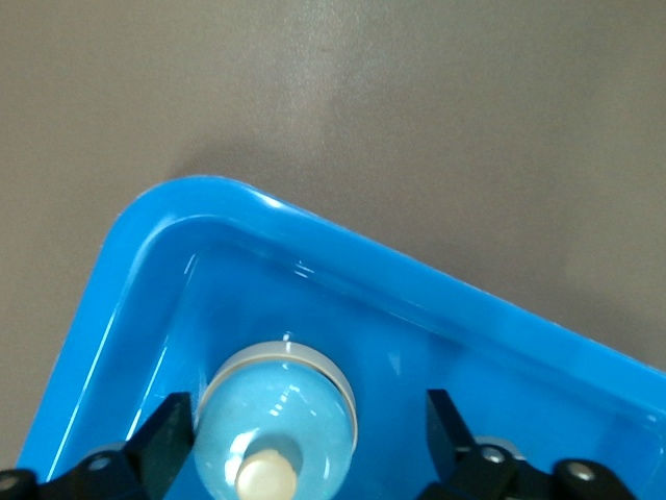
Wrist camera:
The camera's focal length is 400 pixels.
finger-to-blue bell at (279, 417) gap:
30mm
